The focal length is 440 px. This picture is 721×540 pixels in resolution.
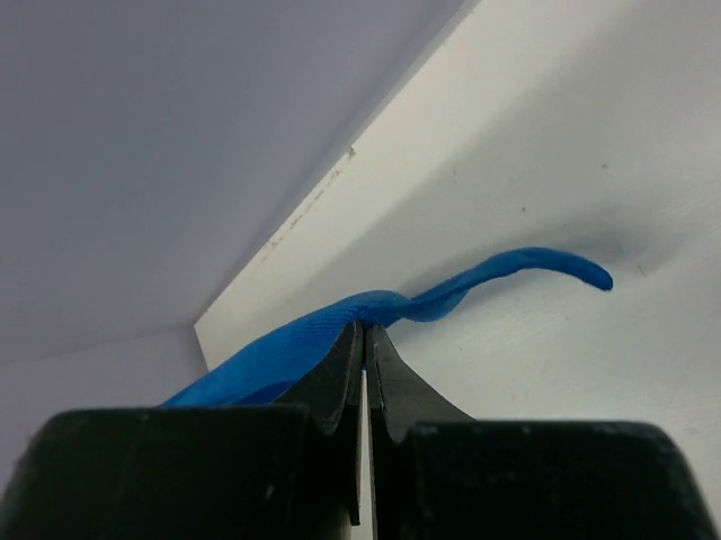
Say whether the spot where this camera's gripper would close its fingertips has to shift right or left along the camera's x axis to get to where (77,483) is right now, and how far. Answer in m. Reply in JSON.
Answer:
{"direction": "left", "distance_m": 0.019}

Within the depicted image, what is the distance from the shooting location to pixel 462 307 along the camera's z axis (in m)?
0.465

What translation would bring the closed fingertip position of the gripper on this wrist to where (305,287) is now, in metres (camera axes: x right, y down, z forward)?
(-0.095, -0.002, 0.521)

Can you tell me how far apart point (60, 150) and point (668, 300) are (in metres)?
0.518

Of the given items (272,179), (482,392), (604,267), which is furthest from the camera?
(272,179)

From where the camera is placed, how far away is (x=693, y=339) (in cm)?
32.0

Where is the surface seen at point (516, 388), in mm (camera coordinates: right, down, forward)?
(144, 109, 433)

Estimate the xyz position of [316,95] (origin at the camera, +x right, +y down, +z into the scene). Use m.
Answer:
(-0.056, -0.191, 0.462)

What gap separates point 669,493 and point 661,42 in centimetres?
38.0

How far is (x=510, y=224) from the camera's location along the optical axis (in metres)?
0.413

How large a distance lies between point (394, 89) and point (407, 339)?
28.7 cm

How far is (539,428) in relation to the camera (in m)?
0.033

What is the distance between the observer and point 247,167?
1.752 ft

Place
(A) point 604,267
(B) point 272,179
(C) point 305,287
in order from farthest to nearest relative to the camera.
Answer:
(C) point 305,287, (B) point 272,179, (A) point 604,267

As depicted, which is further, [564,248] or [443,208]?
[443,208]

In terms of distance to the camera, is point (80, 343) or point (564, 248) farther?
point (80, 343)

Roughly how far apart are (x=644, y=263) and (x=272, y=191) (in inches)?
17.97

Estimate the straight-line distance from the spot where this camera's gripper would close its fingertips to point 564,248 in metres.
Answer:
0.289

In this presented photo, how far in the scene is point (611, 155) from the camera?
0.342 metres

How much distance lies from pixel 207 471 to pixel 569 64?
411 millimetres

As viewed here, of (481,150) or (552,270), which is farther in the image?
(481,150)

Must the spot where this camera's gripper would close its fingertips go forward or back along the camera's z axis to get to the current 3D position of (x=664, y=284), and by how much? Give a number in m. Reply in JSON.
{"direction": "forward", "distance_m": 0.179}

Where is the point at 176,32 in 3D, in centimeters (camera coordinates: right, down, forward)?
(-14.6, -18.5, 33.1)

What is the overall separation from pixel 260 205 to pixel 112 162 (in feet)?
0.747

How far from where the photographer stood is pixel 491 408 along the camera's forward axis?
1.502ft

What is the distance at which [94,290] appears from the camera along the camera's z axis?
66.5cm

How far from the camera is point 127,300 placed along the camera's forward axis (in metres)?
0.754
